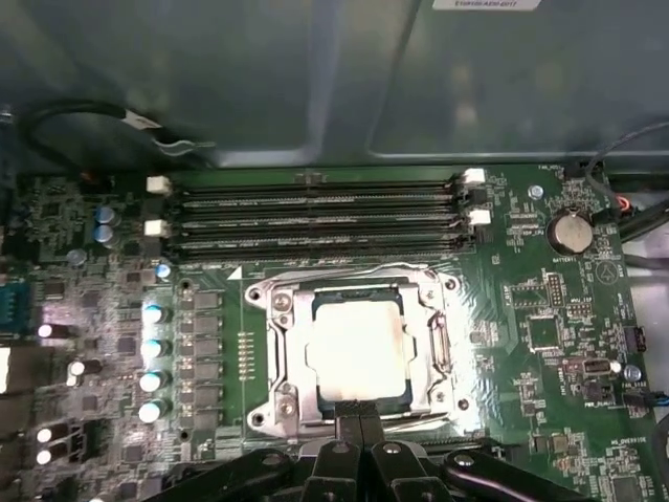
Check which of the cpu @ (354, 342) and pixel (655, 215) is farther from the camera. pixel (655, 215)
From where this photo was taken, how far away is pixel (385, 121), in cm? 17.5 cm
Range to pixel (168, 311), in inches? 7.5 in
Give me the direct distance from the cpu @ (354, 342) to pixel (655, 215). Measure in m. 0.186 m
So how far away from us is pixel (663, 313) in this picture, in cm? 22.5 cm
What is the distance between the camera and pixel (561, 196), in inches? 8.6 in
